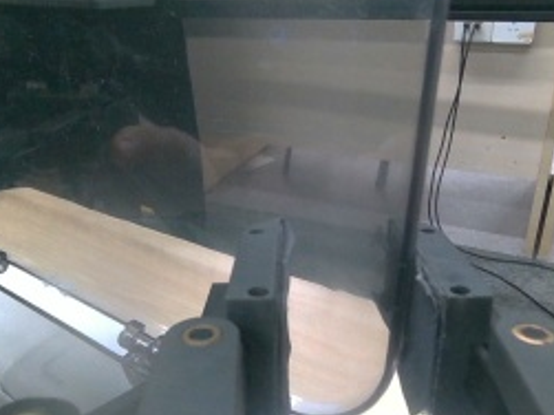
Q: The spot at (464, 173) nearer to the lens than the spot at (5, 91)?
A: no
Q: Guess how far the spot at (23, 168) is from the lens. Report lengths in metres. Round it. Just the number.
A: 0.19
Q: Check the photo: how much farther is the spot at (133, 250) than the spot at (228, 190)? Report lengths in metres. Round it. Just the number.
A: 0.04
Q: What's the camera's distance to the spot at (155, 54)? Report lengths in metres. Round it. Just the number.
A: 0.12
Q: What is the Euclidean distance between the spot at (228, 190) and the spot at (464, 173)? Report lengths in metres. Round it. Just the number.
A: 1.27
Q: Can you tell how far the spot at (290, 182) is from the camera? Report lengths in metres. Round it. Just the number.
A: 0.10
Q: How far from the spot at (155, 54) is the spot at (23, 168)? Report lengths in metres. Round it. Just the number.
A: 0.09
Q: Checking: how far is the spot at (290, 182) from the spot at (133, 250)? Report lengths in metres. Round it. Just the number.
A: 0.08
